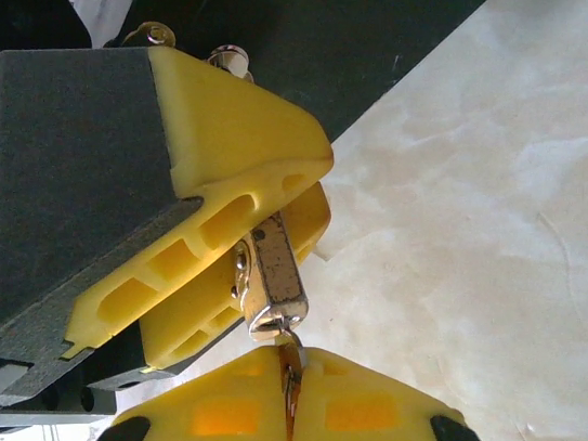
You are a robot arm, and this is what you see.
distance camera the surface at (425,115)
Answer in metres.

roughly 0.132 m

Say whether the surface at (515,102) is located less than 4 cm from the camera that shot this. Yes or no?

no

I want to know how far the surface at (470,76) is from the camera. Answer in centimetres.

roughly 12.0 cm

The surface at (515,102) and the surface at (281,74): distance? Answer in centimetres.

roughly 6.4 cm

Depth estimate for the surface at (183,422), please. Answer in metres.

roughly 0.064 m

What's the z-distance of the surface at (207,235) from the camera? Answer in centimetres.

roughly 8.0 cm

